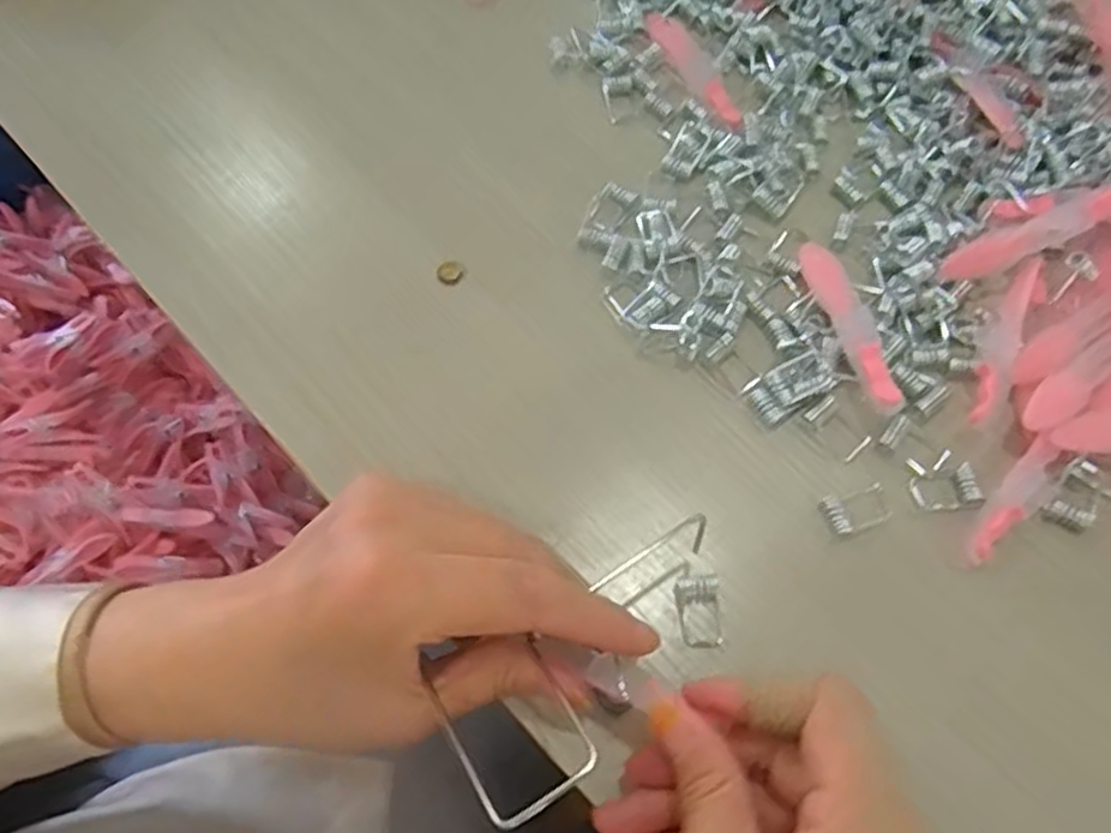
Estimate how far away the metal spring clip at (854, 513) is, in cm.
29.6
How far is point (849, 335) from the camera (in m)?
0.313
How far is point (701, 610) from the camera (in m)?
0.277
